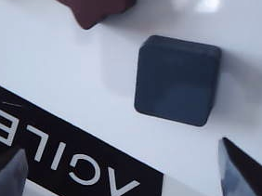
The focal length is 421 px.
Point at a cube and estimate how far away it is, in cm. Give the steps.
Pixel: (177, 80)
Endpoints: (137, 73), (217, 88)
Apparent size = sqrt((217 - 137)^2 + (88 - 73)^2) = 81 px
Actual size: about 3.2 cm
Depth = focal length * actual size / apparent size = 421 * 3.2 / 81 = 16.6 cm
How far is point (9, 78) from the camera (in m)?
0.20
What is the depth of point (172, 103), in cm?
16.7
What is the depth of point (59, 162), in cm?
26.7
